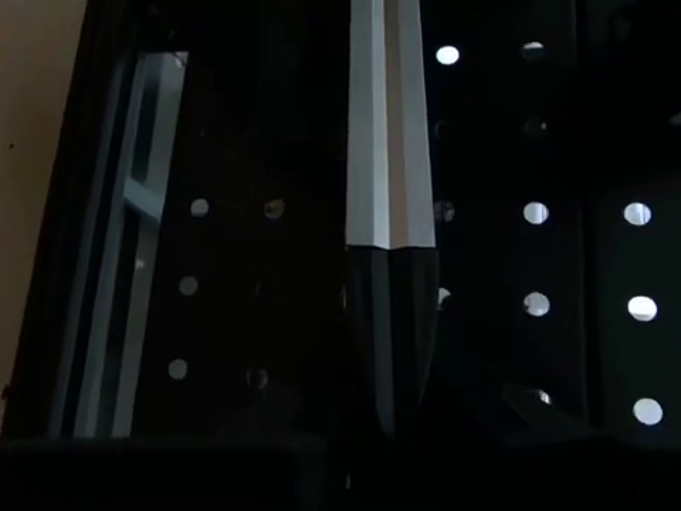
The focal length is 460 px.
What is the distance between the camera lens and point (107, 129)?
0.187 m

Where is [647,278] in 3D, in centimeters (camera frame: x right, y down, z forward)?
(9.8, 0.7, 14.8)

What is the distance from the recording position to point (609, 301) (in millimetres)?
148

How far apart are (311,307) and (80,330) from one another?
9.0cm

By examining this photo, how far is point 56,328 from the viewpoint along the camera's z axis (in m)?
0.171

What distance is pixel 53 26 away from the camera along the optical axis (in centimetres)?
17.9

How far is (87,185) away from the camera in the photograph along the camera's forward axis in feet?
0.593

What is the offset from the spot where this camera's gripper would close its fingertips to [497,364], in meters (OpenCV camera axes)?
(0.042, 0.016, 0.041)

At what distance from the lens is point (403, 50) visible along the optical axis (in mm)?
90

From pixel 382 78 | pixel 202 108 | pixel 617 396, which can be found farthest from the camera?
pixel 202 108

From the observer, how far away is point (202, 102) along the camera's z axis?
18.7cm

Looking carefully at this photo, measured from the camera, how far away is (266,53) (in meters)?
0.187

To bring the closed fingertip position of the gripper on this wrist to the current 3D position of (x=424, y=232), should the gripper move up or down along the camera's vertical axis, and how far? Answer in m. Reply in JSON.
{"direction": "up", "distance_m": 0.023}

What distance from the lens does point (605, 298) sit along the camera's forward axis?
14.9 cm

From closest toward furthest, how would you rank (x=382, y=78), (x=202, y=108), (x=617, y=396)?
(x=382, y=78)
(x=617, y=396)
(x=202, y=108)

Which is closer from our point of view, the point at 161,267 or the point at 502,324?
the point at 502,324

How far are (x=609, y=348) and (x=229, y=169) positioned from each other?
0.147 metres

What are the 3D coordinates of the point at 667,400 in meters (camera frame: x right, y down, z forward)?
(0.099, 0.044, 0.141)

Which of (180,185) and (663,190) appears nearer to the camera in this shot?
(663,190)

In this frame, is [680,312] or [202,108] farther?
[202,108]

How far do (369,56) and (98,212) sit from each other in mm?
140

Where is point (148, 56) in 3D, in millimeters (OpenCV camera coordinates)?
(-83, -86, 196)

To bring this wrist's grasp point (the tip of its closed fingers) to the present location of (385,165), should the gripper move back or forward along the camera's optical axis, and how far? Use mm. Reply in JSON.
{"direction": "back", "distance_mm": 26}

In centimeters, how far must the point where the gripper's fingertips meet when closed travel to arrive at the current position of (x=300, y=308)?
6.1

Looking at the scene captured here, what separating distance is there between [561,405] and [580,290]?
37mm

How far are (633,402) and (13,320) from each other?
212 millimetres
